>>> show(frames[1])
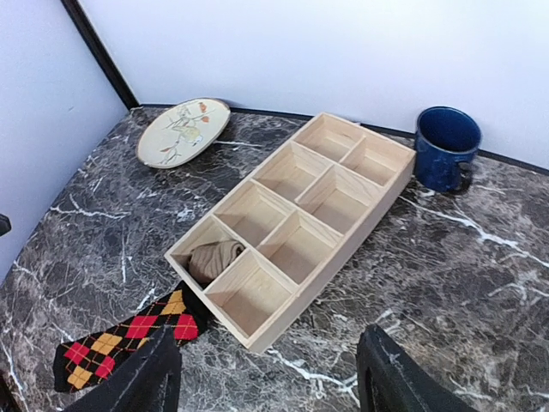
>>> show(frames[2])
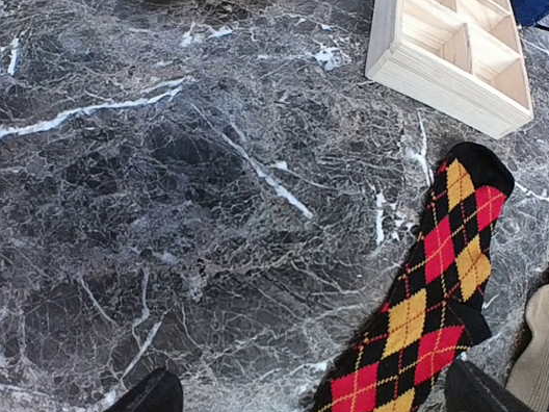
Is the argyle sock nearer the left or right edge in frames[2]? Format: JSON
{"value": "right"}
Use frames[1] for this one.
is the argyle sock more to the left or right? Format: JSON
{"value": "left"}
